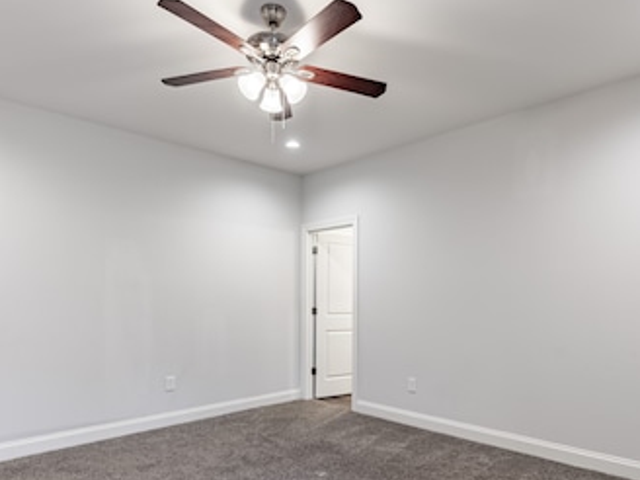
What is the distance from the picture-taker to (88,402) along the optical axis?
12.8 ft

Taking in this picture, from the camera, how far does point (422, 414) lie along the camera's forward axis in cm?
435

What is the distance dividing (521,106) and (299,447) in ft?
10.2

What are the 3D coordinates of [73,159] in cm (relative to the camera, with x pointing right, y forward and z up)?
(-197, 405, 62)

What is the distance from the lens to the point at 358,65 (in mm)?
3138

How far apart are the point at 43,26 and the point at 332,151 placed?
272 centimetres

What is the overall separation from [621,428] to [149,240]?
3926 millimetres

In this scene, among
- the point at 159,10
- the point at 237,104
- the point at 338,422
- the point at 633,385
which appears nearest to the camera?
the point at 159,10

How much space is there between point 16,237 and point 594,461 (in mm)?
4406

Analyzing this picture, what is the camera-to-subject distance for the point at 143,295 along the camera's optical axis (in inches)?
172

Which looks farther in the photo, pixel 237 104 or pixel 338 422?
pixel 338 422

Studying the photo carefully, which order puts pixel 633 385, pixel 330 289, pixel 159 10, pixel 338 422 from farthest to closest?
pixel 330 289 → pixel 338 422 → pixel 633 385 → pixel 159 10

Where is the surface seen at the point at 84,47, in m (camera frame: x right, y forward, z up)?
(-1.35, 2.97, 1.08)

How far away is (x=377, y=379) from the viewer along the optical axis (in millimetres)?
4766

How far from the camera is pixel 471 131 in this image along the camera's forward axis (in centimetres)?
426

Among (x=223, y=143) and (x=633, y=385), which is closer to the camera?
(x=633, y=385)

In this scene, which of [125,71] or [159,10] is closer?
[159,10]

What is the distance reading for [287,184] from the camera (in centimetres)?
566

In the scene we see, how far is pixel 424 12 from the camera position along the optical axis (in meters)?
2.59

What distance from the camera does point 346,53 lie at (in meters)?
2.99

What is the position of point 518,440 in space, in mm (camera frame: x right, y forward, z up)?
(1510, 3664, -1538)

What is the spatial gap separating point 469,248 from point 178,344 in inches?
108

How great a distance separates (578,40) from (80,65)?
2.93 meters
